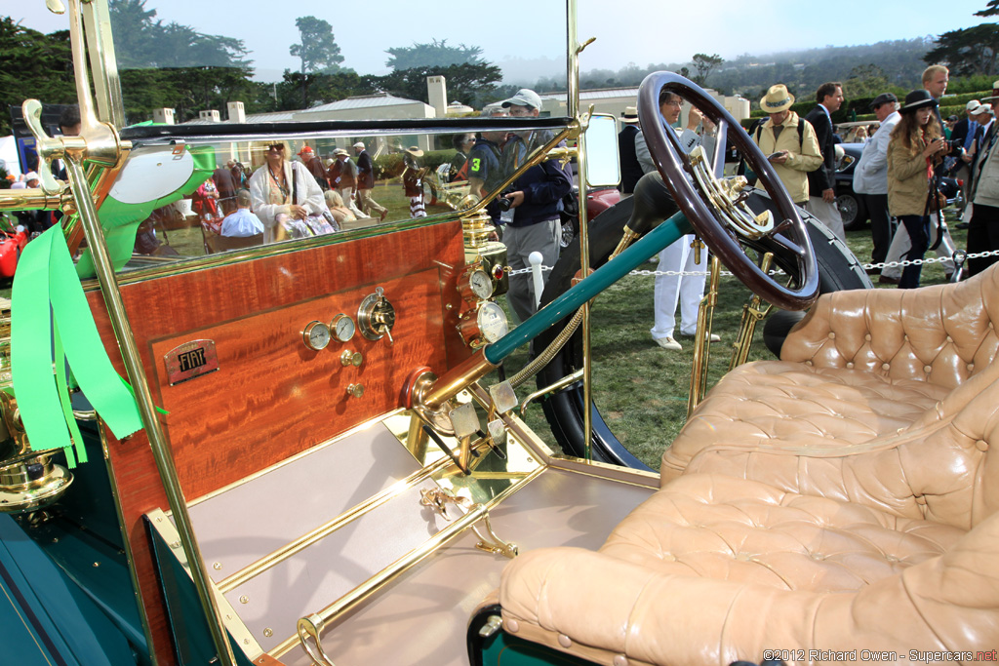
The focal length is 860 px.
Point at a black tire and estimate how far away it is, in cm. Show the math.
Position in the image: (570, 356)
Endpoints: (539, 385), (821, 223)
Size in pixels = sqrt((821 - 539)**2 + (385 - 223)**2) = 325 px
Real size ~ 83.5 cm
Depth = focal length * real size / size in pixels = 860 * 83.5 / 325 = 221.0 cm
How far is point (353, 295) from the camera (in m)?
1.567
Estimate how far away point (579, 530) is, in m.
1.584
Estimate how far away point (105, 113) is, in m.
1.112
